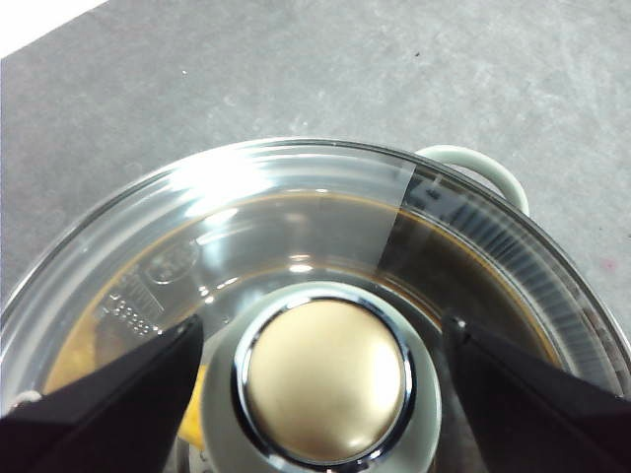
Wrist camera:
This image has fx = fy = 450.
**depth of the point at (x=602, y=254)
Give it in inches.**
13.8 in.

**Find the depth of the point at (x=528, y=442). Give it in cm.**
8.9 cm.

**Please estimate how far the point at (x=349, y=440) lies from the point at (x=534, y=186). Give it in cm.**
33.4 cm.

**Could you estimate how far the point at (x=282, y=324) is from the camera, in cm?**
12.1 cm.

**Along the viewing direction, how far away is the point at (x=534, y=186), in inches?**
14.9 in.

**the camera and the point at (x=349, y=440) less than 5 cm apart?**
No.

